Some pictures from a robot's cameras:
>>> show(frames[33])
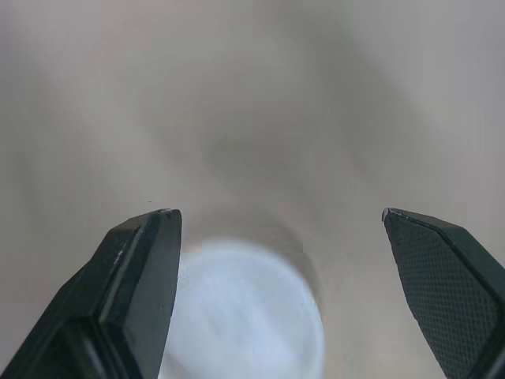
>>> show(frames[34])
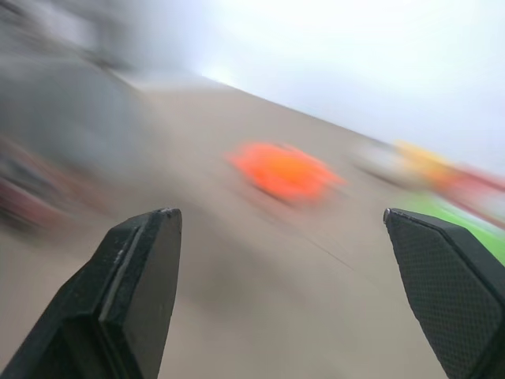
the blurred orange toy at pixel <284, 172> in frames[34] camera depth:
352 millimetres.
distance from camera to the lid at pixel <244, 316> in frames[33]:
133 millimetres.
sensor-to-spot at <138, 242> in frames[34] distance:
69 millimetres.
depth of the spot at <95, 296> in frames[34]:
56 millimetres.
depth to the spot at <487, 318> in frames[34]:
58 millimetres.
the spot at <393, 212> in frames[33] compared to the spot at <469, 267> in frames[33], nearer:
The spot at <469, 267> in frames[33].
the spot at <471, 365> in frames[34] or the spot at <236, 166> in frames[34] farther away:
The spot at <236, 166> in frames[34].
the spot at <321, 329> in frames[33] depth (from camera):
130 millimetres.
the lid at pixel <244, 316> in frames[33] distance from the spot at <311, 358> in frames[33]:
33 millimetres.
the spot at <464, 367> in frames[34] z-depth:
64 millimetres.
